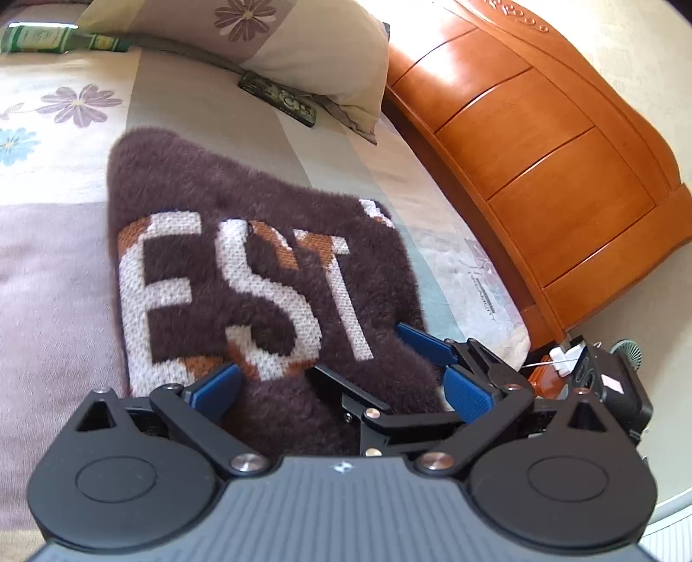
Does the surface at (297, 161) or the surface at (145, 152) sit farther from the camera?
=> The surface at (297, 161).
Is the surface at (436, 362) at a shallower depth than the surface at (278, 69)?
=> Yes.
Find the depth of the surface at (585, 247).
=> 22.2 inches.
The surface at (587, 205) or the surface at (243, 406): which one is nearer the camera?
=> The surface at (243, 406).
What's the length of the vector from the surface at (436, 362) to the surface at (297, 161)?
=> 12.8 inches.
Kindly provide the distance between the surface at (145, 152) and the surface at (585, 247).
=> 30.6 inches.
